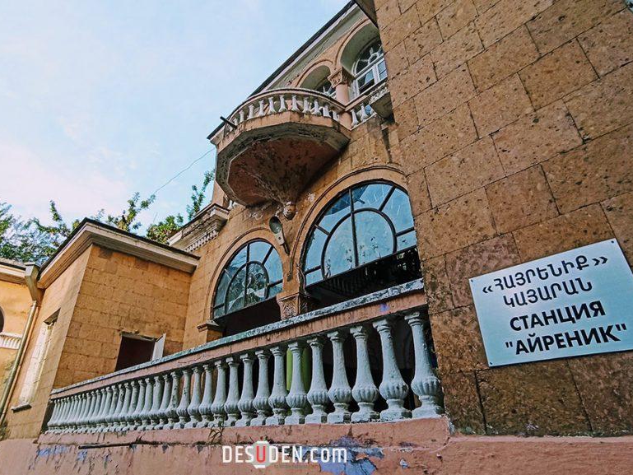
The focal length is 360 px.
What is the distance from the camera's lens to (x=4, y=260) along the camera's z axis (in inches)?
384

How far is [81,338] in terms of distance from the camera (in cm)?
678

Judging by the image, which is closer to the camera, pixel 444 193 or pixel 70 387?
pixel 444 193

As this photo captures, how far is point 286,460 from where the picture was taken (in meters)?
2.15

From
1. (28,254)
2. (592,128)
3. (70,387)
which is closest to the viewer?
(592,128)

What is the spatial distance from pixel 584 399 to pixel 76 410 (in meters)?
6.40

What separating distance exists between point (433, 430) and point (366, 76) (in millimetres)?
8340

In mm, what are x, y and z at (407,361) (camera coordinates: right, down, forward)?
(1480, 2071, 6085)

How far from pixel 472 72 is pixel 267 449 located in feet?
9.14

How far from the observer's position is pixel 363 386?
7.02ft

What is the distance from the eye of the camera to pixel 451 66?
2521 mm

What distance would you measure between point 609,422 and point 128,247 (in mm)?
8653

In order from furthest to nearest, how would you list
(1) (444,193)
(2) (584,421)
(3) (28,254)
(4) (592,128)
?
1. (3) (28,254)
2. (1) (444,193)
3. (4) (592,128)
4. (2) (584,421)

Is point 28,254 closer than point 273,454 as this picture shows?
No

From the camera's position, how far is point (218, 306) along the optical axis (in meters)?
8.35

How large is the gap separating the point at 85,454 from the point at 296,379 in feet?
11.4

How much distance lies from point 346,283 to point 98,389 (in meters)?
4.30

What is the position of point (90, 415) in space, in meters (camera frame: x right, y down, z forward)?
(-3.18, 2.49, 4.71)

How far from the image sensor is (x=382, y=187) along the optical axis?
6147 millimetres

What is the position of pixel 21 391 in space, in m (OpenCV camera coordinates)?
(-6.82, 3.56, 7.62)

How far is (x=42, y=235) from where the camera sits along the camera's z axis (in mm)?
18241

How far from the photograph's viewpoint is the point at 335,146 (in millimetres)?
6912

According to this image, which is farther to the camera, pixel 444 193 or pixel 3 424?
pixel 3 424
